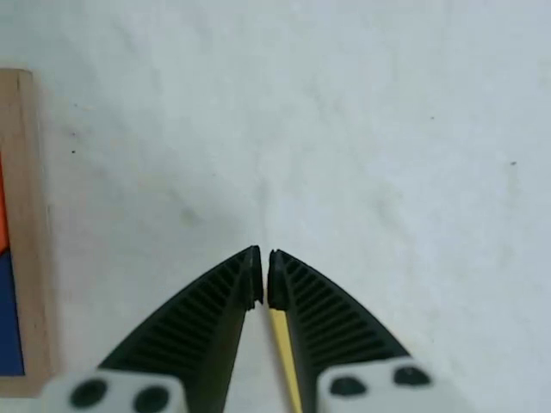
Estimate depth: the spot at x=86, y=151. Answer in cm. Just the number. 14
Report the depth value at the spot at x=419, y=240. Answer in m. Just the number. 0.15
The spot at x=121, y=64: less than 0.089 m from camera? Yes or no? no
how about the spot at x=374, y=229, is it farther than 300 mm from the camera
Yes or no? no
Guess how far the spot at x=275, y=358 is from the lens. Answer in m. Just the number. 0.15
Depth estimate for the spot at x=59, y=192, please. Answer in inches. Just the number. 6
